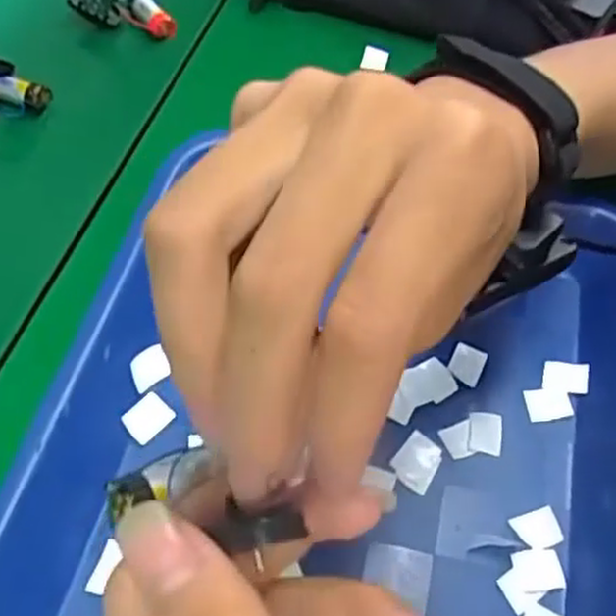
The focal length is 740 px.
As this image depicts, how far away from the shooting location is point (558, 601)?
11.67 inches

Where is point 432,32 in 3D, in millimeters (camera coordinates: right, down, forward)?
(84, -184, 480)

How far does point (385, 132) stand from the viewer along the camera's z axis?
149 mm

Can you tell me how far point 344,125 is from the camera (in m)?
0.150

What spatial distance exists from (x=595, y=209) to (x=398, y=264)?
0.834 feet

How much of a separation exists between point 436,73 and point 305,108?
0.294 feet

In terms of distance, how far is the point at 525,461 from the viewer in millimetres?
326

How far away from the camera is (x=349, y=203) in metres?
0.144

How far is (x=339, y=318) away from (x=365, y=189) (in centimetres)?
2.6

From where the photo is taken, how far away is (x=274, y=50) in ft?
1.568

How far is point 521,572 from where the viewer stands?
0.302m

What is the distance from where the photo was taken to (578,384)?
34.3 cm

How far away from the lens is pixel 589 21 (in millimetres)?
430

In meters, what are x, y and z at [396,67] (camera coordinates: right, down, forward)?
(0.060, -0.159, 0.477)

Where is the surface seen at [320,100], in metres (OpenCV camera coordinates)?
(0.003, -0.046, 0.161)

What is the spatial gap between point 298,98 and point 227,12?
0.361m
